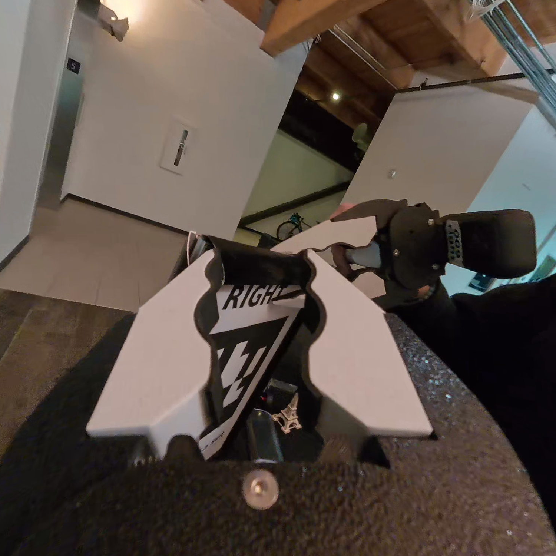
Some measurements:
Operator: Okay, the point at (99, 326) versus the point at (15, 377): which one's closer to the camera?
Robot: point at (15, 377)
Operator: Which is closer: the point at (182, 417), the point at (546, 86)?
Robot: point at (182, 417)
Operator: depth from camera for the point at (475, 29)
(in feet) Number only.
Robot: 10.1
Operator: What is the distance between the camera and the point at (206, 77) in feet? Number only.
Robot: 13.7
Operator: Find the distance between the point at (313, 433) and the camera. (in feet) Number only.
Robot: 3.3
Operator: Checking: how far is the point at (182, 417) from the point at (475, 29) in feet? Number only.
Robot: 14.3
